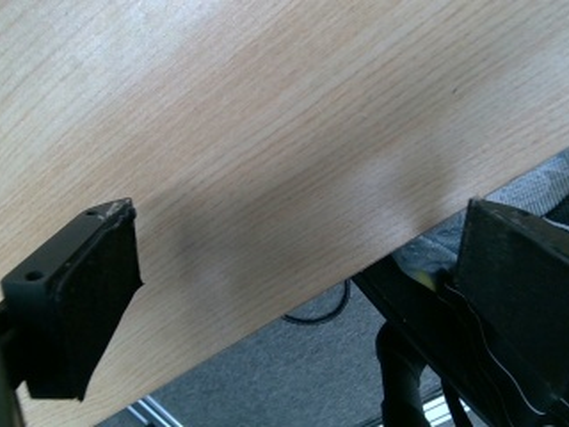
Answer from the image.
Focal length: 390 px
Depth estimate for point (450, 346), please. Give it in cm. Roughly 27.8 cm.
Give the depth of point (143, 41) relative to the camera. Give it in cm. I'd estimate 9.6 cm.
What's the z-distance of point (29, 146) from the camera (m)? Its depth is about 0.106 m.
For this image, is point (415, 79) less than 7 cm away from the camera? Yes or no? No.
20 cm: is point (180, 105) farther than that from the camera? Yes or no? No.
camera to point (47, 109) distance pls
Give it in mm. Looks like 102 mm.
